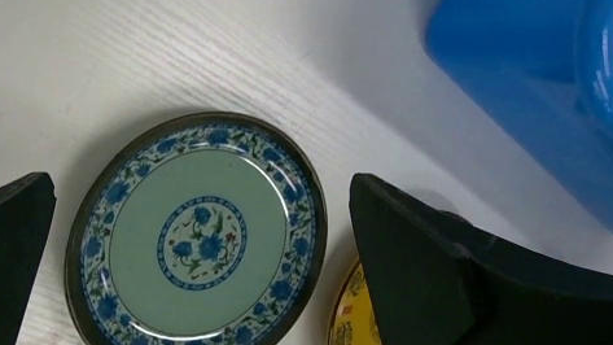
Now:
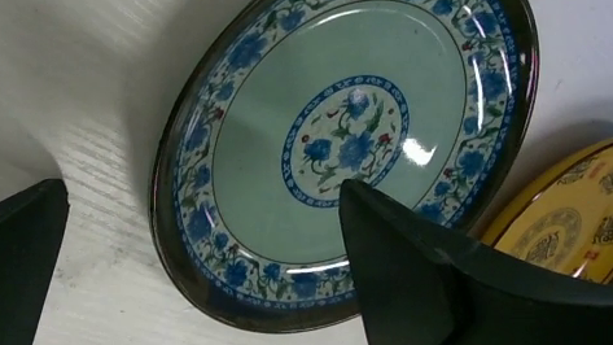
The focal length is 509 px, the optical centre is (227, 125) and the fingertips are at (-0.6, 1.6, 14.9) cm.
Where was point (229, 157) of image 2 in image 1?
[120, 259]
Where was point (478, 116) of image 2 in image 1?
[295, 213]
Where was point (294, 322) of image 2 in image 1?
out of view
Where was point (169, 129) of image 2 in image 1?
[71, 241]
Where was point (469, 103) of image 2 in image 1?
[286, 204]
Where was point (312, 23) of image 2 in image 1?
[158, 170]
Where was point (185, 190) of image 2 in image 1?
[92, 284]
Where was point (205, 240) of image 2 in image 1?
[112, 319]
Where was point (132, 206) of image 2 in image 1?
[60, 301]
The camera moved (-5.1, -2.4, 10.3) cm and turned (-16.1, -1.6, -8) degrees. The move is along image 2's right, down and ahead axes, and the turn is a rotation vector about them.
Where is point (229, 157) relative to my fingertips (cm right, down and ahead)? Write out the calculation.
In image 1: (120, 259)
Lens distortion: small
With the camera's turn undone = (120, 259) rotated by (16.1, 1.6, 8) degrees = (130, 99)
Shift in x = 130 − 229 = -99 px
Pixels from centre = 130 − 227 = -97 px
Depth = (focal length × move right − pixels from centre × move ahead) / shift = (509 × (-5.1) − (-97) × 10.3) / (-99) = (-2595.9 − (-999.1)) / (-99) = -1596.8 / (-99) = 16.1 cm
Right of the camera = (x − centre x) × depth / focal length = (229 − 227) × 16.1 / 509 = 0.1 cm
Down from the camera = (y − centre y) × depth / focal length = (157 − 125) × 16.1 / 509 = 1.0 cm
From the fingertips = (right, down, depth) − fingertips = (0.1, 1.0, 16.1) − (-0.6, 1.6, 14.9) = (0.7, -0.6, 1.2) cm
If I closed now, would that point be between the fingertips? maybe
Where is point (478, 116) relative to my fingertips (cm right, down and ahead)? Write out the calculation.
In image 1: (295, 213)
Lens distortion: small
With the camera's turn undone = (295, 213) rotated by (16.1, 1.6, 8) degrees = (306, 79)
Shift in x = 306 − 478 = -172 px
Pixels from centre = 306 − 227 = 79 px
Depth = (focal length × move right − pixels from centre × move ahead) / shift = (509 × (-5.1) − 79 × 10.3) / (-172) = (-2595.9 − 813.7) / (-172) = -3409.6 / (-172) = 19.8 cm
Right of the camera = (x − centre x) × depth / focal length = (478 − 227) × 19.8 / 509 = 9.8 cm
Down from the camera = (y − centre y) × depth / focal length = (116 − 125) × 19.8 / 509 = -0.4 cm
From the fingertips = (right, down, depth) − fingertips = (9.8, -0.4, 19.8) − (-0.6, 1.6, 14.9) = (10.4, -2.0, 4.9) cm
If I closed now, would that point be between the fingertips? no
